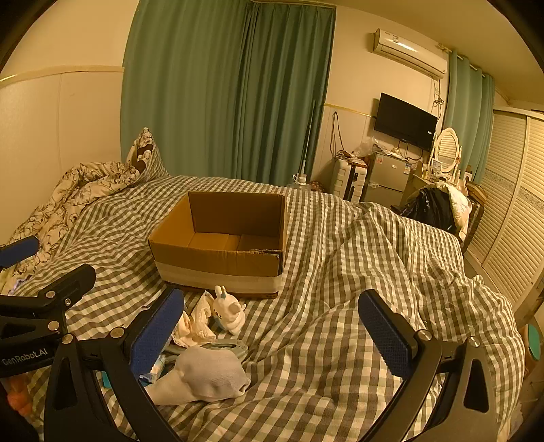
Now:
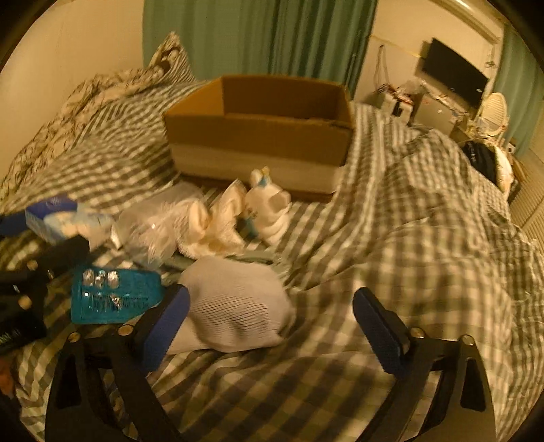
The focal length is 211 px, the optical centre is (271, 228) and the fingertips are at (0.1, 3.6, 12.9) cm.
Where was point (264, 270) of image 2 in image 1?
[228, 353]
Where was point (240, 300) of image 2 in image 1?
[215, 372]
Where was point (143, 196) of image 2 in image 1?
[138, 298]
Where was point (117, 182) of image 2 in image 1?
[116, 286]
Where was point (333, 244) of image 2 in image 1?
[275, 331]
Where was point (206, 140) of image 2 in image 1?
[181, 263]
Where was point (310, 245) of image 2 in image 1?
[260, 332]
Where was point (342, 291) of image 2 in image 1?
[277, 362]
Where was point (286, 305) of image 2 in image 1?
[242, 372]
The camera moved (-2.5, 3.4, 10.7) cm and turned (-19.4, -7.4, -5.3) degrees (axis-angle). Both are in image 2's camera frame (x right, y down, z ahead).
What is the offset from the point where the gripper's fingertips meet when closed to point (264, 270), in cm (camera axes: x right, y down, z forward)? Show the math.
Match in image 1: (228, 353)
Lens distortion: too large to triangulate
Estimated depth ~ 14.9 cm
Right of the camera = (x - centre x) * depth / focal length = (264 - 271) * 14.9 / 211 = -0.5 cm
Down from the camera = (y - centre y) * depth / focal length = (270 - 228) * 14.9 / 211 = 3.0 cm
From the fingertips = (right, down, depth) - fingertips = (-0.5, 3.0, 14.9) - (0.1, 3.6, 12.9) = (-0.6, -0.6, 2.0) cm
Between the fingers? no
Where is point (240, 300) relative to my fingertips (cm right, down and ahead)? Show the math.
Match in image 1: (215, 372)
Lens distortion: too large to triangulate
Estimated depth ~ 11.7 cm
Right of the camera ~ -1.8 cm
Down from the camera ~ 4.2 cm
From the fingertips = (right, down, depth) - fingertips = (-1.8, 4.2, 11.7) - (0.1, 3.6, 12.9) = (-1.9, 0.6, -1.2) cm
Between the fingers? yes
